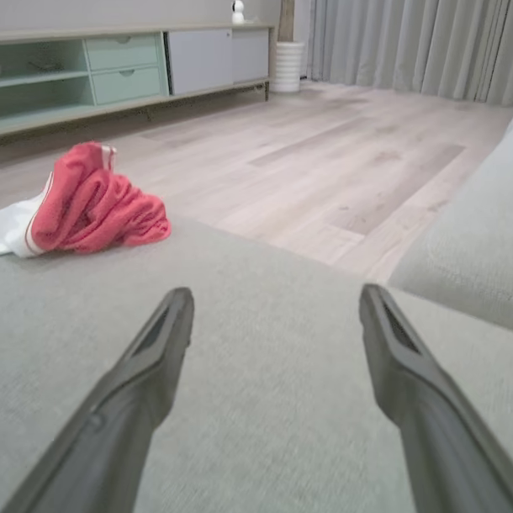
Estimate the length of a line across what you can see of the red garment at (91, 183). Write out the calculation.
Real span ≈ 10.9 cm
Edge pixels: (85, 143), (102, 249)
Span in pixels = √((102 − 85)² + (249 − 143)²) = 107 px
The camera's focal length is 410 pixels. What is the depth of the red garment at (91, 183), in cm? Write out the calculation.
Distance from the camera = focal length × real span / span in pixels = 410 × 10.9 / 107 = 41.8 cm
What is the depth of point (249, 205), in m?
1.477
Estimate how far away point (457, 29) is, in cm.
311.3
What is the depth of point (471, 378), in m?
0.283
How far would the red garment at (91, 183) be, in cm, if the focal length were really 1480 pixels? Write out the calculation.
Distance from the camera = focal length × real span / span in pixels = 1480 × 10.9 / 107 = 150.8 cm
